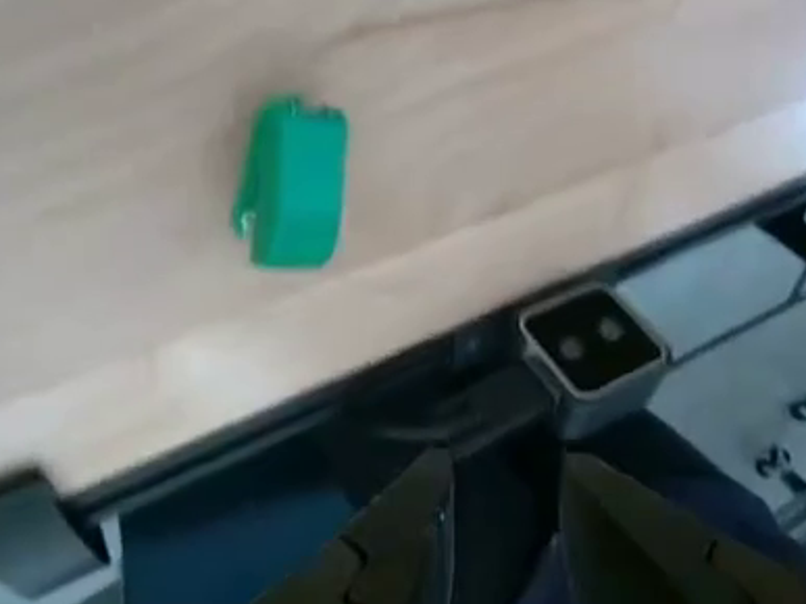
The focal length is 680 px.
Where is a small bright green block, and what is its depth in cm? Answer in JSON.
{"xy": [292, 192], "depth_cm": 15.3}
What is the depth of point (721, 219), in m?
0.303
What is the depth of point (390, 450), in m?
0.251
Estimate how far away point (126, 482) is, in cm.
21.7
